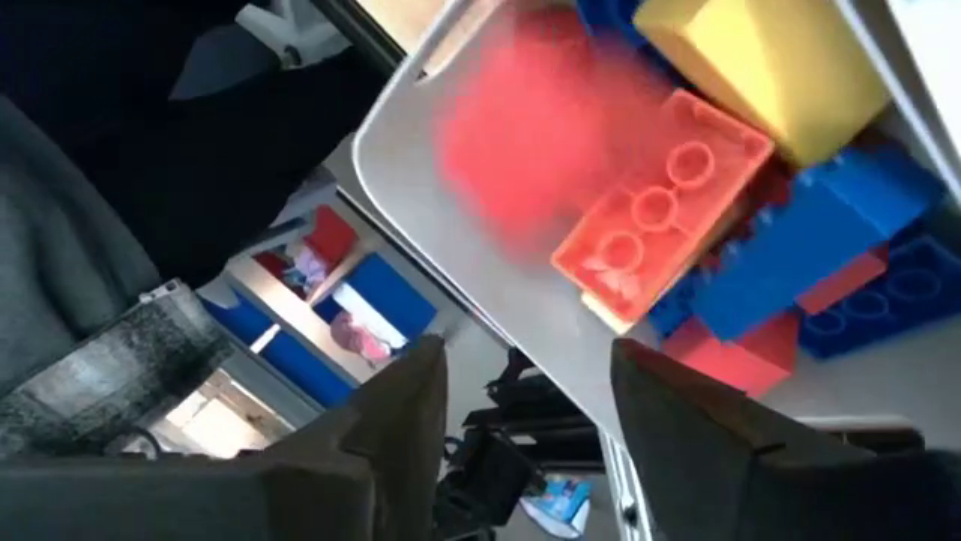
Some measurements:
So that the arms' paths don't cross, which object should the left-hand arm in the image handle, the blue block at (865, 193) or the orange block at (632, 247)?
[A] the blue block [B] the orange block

[B] the orange block

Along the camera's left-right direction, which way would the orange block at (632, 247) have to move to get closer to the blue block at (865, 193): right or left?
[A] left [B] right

[B] right

